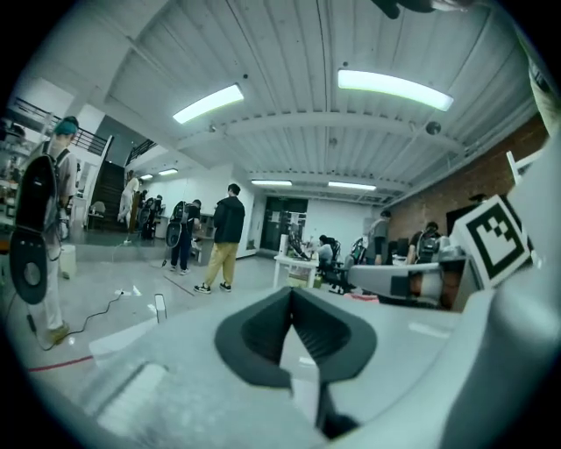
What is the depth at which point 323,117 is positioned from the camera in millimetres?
1554

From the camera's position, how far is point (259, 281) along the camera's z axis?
2.652m

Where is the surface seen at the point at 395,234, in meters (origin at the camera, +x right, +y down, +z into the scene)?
(3.351, 0.389, 3.431)

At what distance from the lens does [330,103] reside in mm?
1392

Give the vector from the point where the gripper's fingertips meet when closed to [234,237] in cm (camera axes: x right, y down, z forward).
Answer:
(-81.9, 17.9, 183.2)

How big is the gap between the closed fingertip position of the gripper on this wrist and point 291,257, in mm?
1856

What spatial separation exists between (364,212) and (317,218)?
5.668 ft

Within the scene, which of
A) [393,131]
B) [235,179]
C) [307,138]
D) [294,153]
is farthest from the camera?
[235,179]

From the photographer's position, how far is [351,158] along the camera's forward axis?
8.445 feet

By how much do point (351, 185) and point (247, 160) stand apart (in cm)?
274.8

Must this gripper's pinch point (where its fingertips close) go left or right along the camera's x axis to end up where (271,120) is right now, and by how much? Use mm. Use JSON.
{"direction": "left", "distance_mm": 258}

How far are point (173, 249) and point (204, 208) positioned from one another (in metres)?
1.561

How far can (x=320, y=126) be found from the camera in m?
1.876

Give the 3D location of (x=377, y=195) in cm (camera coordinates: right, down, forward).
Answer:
(288.1, -86.6, 374.2)

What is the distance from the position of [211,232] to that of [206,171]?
1.932 metres

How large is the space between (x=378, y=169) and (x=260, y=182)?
3.078 meters

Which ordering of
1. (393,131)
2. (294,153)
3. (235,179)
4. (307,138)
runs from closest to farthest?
(393,131) → (307,138) → (294,153) → (235,179)

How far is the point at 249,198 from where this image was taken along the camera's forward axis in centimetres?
435.3

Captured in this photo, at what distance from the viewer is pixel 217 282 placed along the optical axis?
214.0 cm

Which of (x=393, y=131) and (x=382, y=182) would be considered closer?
(x=393, y=131)

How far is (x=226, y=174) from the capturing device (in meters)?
3.350

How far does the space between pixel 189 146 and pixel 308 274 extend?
4.086 m

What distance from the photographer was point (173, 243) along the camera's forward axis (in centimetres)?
204.1

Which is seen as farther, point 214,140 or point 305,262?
point 214,140

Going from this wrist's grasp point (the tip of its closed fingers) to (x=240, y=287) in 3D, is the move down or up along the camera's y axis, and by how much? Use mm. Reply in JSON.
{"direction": "down", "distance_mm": 1126}

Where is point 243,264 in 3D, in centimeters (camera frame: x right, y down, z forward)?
(-128.3, 123.4, 364.8)
